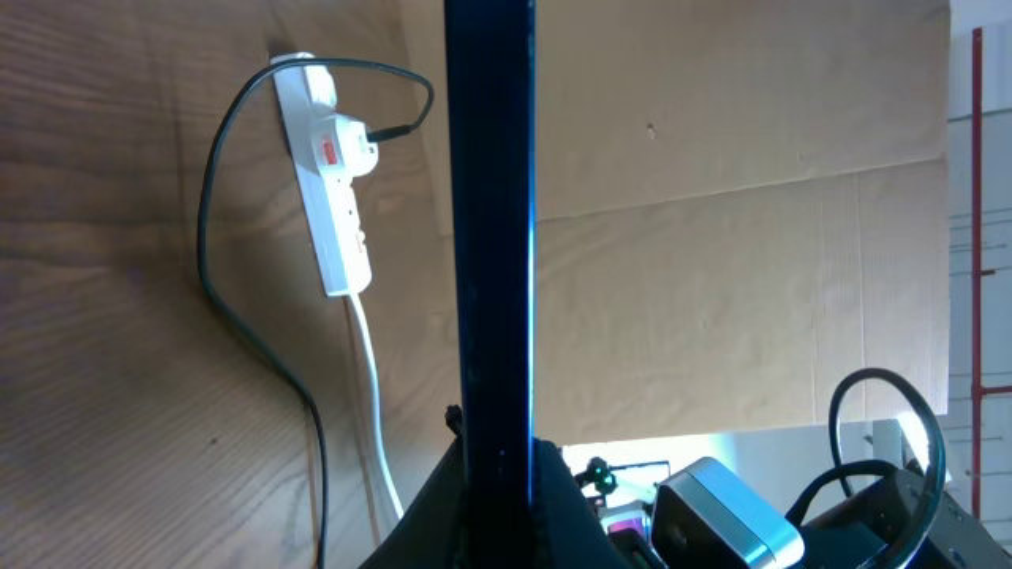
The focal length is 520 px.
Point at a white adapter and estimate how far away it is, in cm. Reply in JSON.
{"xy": [336, 155], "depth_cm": 41.7}
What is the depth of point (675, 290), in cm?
86.5
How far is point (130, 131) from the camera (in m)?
0.27
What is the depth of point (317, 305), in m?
0.44
